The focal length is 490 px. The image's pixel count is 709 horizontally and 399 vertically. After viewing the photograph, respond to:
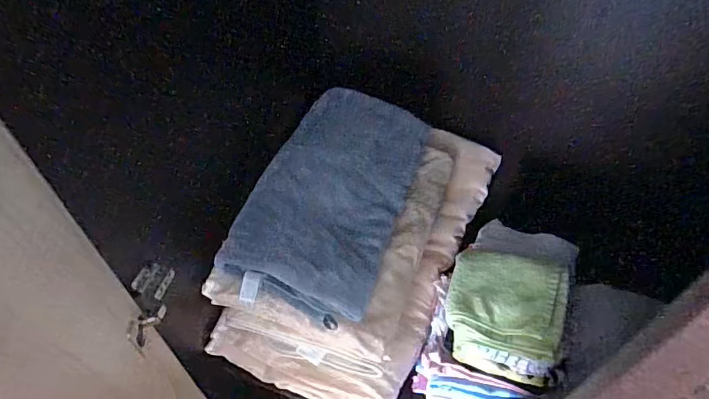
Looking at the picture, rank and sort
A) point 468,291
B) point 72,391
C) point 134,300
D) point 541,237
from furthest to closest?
1. point 541,237
2. point 468,291
3. point 134,300
4. point 72,391

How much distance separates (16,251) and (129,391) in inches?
9.55

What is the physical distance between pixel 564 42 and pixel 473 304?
44.2 centimetres

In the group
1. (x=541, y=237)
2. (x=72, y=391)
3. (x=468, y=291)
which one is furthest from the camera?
(x=541, y=237)

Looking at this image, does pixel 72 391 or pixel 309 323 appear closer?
pixel 72 391

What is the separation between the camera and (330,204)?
0.702 m

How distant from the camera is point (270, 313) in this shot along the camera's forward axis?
0.689 metres

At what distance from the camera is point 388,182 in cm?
75.3

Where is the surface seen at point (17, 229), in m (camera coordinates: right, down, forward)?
(-0.238, 0.021, 0.345)

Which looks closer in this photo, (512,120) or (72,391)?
(72,391)

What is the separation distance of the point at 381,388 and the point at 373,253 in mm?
210

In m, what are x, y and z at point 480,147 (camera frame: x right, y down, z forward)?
(0.236, -0.096, 0.914)

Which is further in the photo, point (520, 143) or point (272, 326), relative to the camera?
point (520, 143)

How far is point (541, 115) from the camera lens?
82.8 centimetres

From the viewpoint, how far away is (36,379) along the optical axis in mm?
365

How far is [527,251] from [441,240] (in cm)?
20.5

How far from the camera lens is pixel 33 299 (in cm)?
36.3

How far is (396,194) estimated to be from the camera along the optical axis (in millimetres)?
753

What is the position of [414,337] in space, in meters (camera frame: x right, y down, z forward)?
(0.103, 0.239, 0.845)

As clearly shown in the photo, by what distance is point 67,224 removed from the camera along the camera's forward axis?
414mm

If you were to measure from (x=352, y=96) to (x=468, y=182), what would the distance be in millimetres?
304

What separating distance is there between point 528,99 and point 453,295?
38.8 cm

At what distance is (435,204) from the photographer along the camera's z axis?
2.737 ft
